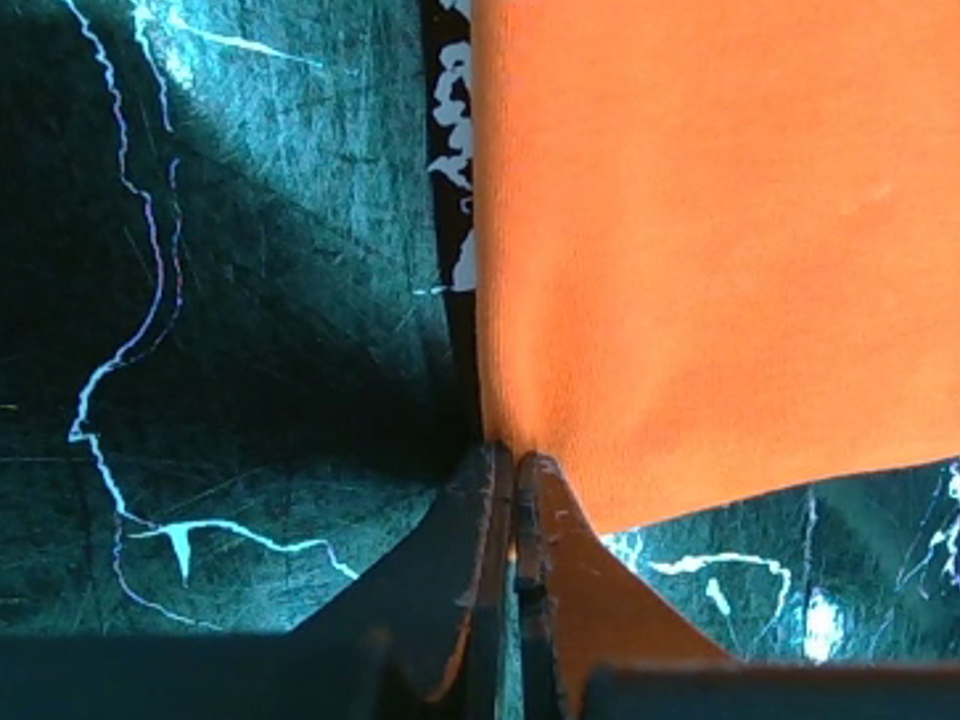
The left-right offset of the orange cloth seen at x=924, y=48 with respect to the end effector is 6.1 cm right.
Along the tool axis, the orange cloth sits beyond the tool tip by 5.3 cm.
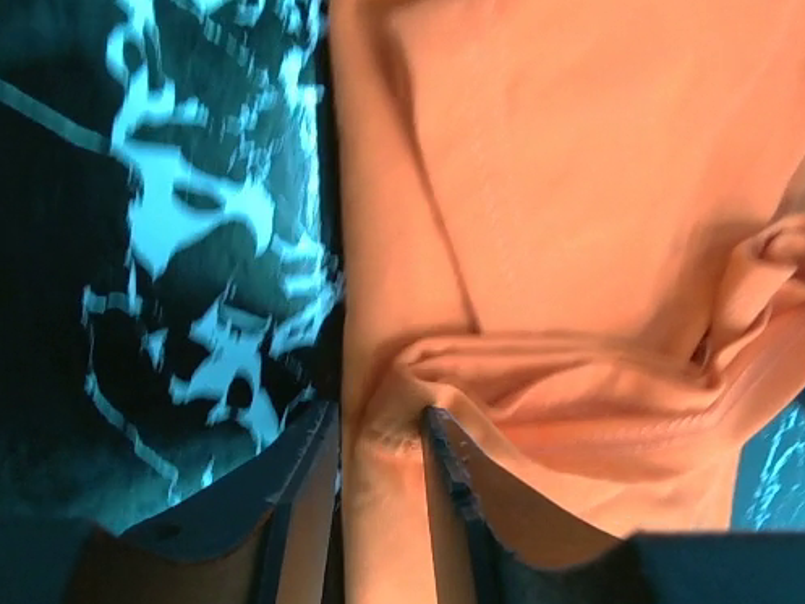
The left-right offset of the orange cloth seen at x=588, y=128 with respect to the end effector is 5.0 cm right.
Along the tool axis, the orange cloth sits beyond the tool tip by 5.3 cm.
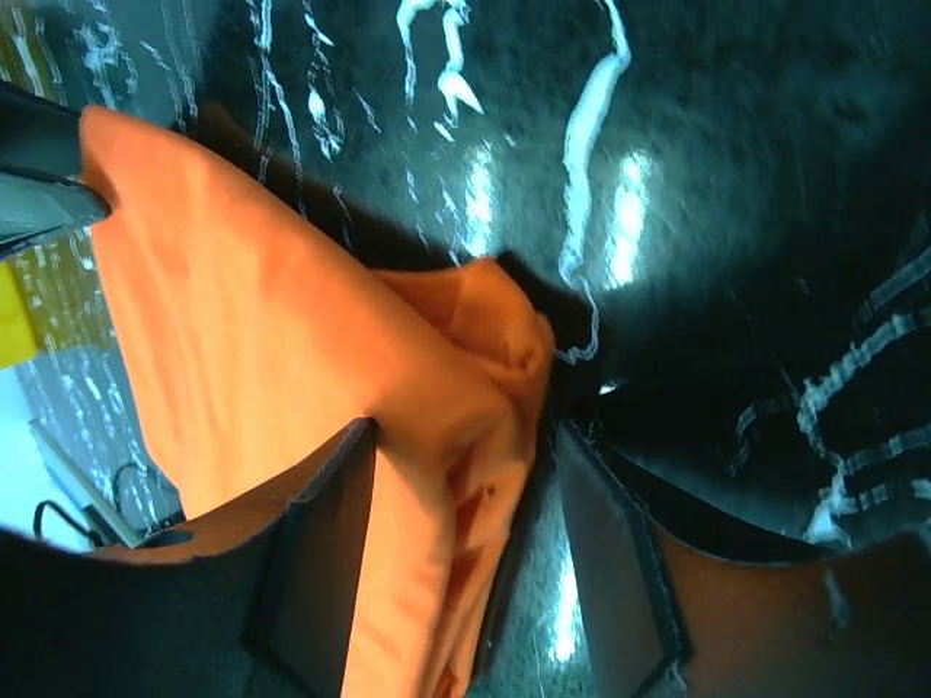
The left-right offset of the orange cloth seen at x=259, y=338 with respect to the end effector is 6.7 cm left.
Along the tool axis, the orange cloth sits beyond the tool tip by 4.2 cm.
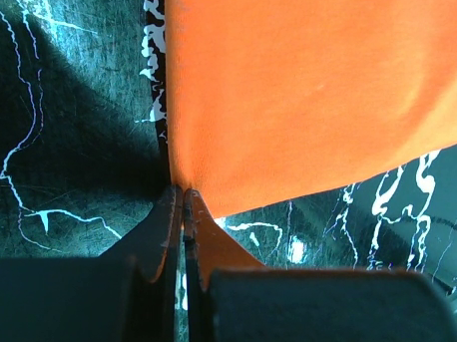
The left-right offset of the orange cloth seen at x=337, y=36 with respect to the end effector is 6.0 cm right.
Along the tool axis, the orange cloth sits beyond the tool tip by 5.2 cm.
